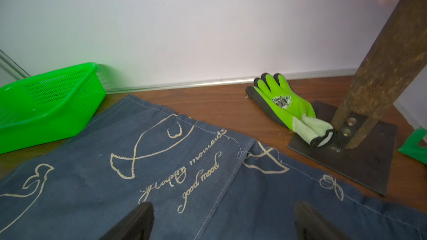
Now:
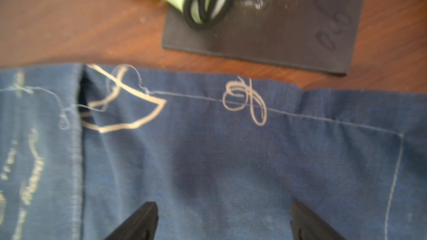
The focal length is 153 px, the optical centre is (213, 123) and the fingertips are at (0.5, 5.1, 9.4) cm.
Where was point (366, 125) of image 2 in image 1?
[400, 220]
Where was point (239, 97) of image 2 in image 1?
[329, 183]
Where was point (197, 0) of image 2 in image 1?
[316, 141]
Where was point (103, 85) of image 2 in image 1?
[260, 150]
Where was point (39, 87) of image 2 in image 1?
[233, 138]
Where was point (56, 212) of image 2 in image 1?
[212, 192]
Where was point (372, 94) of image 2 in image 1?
[400, 207]
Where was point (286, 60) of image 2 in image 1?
[351, 176]
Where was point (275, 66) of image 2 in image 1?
[345, 177]
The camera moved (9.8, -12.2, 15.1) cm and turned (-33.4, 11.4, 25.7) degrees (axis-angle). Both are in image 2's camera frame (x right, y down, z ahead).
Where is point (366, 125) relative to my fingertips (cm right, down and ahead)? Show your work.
In image 1: (400, 220)
Lens distortion: small, but non-square pixels can throw off triangulation
Depth ≈ 9.7 cm
Right of the camera = (x − centre x) × depth ÷ focal length = (366 − 213) × 9.7 ÷ 153 = 9.7 cm
Down from the camera = (y − centre y) × depth ÷ focal length = (125 − 123) × 9.7 ÷ 153 = 0.1 cm
Offset = (right, down, depth) − fingertips = (9.7, 0.1, 9.7) − (0.5, 5.1, 9.4) = (9.2, -5.0, 0.3) cm
Between the fingers? no
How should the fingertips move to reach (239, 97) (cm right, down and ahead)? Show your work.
In image 1: (329, 183)
Lens distortion: small, but non-square pixels can throw off triangulation
Depth ≈ 11.6 cm
Right of the camera = (x − centre x) × depth ÷ focal length = (239 − 213) × 11.6 ÷ 153 = 2.0 cm
Down from the camera = (y − centre y) × depth ÷ focal length = (97 − 123) × 11.6 ÷ 153 = -2.0 cm
Offset = (right, down, depth) − fingertips = (2.0, -2.0, 11.6) − (0.5, 5.1, 9.4) = (1.5, -7.1, 2.2) cm
Between the fingers? no
